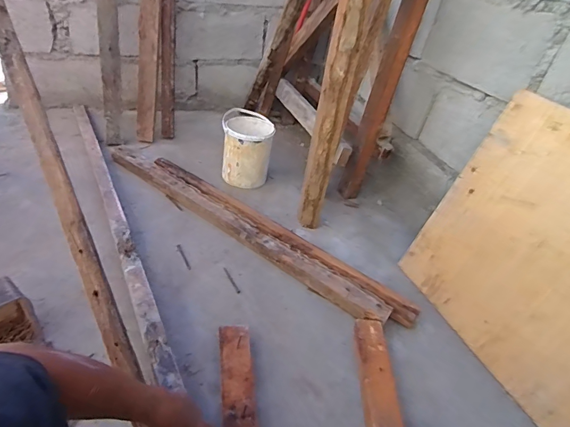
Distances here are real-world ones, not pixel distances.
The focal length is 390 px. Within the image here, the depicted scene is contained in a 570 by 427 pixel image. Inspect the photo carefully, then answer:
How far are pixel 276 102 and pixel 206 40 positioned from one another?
446 mm

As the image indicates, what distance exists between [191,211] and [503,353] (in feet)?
2.923

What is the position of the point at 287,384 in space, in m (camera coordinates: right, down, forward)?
(0.004, 0.355, 0.794)

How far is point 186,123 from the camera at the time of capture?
5.731ft

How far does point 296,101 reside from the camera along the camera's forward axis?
162.1 cm

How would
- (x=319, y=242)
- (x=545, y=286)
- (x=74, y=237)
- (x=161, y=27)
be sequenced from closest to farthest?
(x=74, y=237)
(x=545, y=286)
(x=319, y=242)
(x=161, y=27)

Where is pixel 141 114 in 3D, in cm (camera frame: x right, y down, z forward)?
(-58.2, -39.9, 151.4)

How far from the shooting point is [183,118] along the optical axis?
178.1 cm

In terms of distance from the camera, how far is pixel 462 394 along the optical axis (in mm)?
851

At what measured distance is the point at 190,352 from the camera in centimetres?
81.0

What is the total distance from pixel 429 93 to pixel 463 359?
31.39 inches

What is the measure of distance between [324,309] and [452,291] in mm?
327

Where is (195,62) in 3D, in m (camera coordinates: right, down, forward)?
(-0.416, -0.695, 1.756)

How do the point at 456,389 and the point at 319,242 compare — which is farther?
the point at 319,242

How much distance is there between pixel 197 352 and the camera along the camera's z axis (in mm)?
814

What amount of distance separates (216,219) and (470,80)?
825 millimetres

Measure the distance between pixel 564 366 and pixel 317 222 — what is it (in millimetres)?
673

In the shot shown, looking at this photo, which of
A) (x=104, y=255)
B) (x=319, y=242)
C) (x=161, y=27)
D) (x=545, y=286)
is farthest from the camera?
(x=161, y=27)

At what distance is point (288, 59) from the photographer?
66.78 inches

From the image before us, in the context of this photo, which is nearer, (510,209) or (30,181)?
(510,209)

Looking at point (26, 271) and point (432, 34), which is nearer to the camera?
point (26, 271)

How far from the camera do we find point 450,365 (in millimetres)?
907

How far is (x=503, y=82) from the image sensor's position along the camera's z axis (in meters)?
1.039
